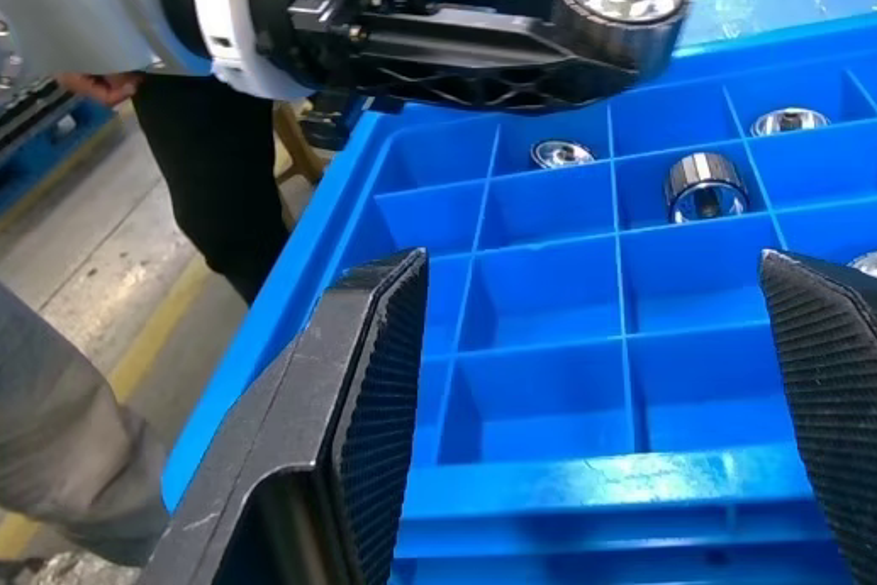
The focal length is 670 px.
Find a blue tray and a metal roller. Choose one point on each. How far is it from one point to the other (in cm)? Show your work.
Blue tray: at (652, 387), depth ~ 21.2 cm
Metal roller: at (704, 187), depth ~ 24.2 cm
Offset in the image plane ~ 6.9 cm
Depth offset = 24.2 - 21.2 = 3.0 cm
Straight-line distance = sqrt(offset in the image plane**2 + depth offset**2) = sqrt(6.9**2 + 3.0**2) = 7.5 cm
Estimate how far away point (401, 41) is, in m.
0.16
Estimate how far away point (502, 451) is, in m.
0.21
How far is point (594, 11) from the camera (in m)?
0.15
